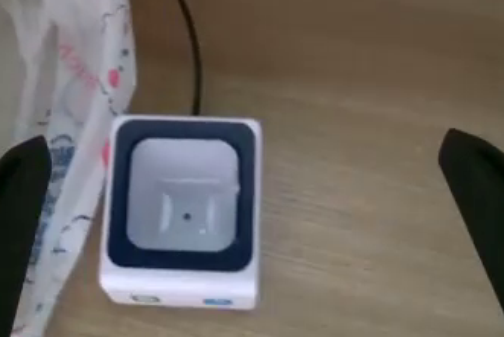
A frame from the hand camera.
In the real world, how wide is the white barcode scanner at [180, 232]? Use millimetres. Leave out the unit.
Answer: 94
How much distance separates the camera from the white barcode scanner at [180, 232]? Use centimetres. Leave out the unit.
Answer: 30.9
